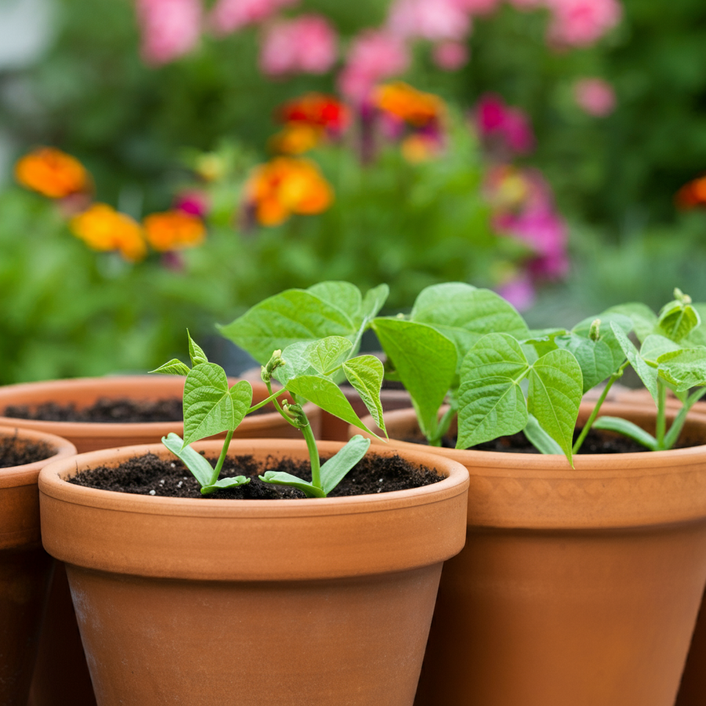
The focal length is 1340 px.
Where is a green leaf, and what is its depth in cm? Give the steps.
Pixel: (287, 323)
Edges: (223, 333), (347, 315)
Apparent size = sqrt((347 - 223)**2 + (333 - 315)**2) = 125 px
Actual size ~ 5.5 cm
Distance = focal length * actual size / apparent size = 1340 * 5.5 / 125 = 59.0 cm
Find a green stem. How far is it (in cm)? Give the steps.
Pixel: (596, 409)
Edges: (572, 452), (622, 365)
Apparent size = sqrt((622 - 572)**2 + (452 - 365)**2) = 100 px
Actual size ~ 4.2 cm
Distance = focal length * actual size / apparent size = 1340 * 4.2 / 100 = 56.3 cm
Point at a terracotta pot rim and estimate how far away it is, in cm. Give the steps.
Pixel: (243, 509)
Edges: (38, 484), (462, 488)
Apparent size = sqrt((462 - 38)**2 + (488 - 484)**2) = 424 px
Actual size ~ 15.6 cm
Distance = focal length * actual size / apparent size = 1340 * 15.6 / 424 = 49.3 cm
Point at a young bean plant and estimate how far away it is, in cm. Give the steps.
Pixel: (300, 387)
Edges: (163, 438), (379, 389)
Apparent size = sqrt((379 - 163)**2 + (438 - 389)**2) = 221 px
Actual size ~ 8.3 cm
Distance = focal length * actual size / apparent size = 1340 * 8.3 / 221 = 50.3 cm
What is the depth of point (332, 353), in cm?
51.2
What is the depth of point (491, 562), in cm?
56.1
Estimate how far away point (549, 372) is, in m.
0.534
